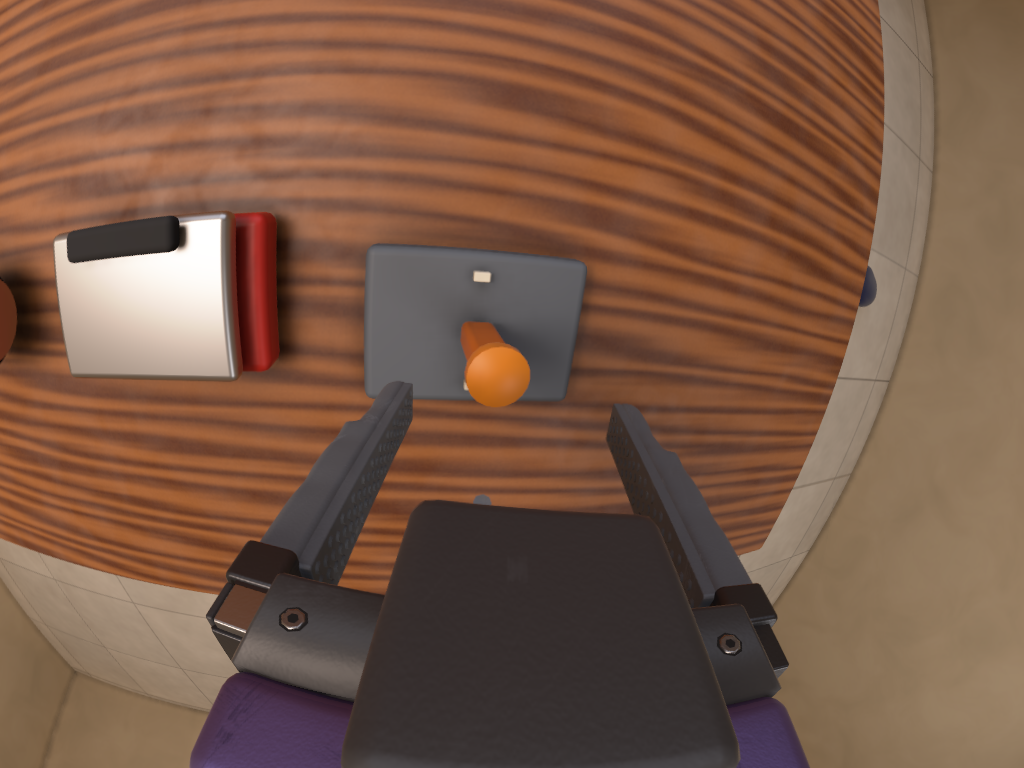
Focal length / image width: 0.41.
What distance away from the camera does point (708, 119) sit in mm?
251

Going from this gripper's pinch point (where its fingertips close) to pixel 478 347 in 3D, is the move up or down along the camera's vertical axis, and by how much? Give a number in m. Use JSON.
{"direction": "up", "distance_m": 0.029}

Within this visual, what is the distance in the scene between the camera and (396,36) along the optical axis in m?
0.19

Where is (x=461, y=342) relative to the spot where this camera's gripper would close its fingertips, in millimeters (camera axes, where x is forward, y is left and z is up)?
(78, 30, 36)

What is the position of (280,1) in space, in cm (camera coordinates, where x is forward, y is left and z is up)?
(15.8, 14.9, 24.6)

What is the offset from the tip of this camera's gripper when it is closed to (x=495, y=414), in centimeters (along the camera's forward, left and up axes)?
(14.3, 1.2, -1.1)

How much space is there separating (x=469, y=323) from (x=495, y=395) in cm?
7.0

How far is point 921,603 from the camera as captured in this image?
1.22 m

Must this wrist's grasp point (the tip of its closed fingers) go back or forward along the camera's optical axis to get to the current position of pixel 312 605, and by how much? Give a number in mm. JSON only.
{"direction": "back", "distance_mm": 116}

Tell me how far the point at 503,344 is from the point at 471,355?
1.6cm

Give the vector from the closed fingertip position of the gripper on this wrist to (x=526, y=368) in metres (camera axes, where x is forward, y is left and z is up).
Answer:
(0.023, -0.007, 0.018)

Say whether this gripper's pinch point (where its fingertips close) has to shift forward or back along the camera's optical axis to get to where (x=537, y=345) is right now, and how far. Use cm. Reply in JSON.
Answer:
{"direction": "forward", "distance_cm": 10.4}

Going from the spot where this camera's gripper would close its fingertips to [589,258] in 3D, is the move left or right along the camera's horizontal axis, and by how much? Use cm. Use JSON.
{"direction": "right", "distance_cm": 5.4}

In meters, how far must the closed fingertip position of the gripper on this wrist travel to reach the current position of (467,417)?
0.14

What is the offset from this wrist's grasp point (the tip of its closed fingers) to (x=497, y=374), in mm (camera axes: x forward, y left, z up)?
(18, 6, 15)

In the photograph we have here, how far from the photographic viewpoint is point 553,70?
8.64 inches

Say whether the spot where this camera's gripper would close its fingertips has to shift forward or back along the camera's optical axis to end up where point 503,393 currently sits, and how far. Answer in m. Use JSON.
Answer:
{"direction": "forward", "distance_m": 0.022}

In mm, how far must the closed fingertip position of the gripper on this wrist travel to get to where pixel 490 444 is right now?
157

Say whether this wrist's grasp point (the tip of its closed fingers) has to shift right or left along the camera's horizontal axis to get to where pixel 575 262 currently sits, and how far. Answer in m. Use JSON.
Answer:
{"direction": "right", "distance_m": 0.041}

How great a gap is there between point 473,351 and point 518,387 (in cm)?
3.0
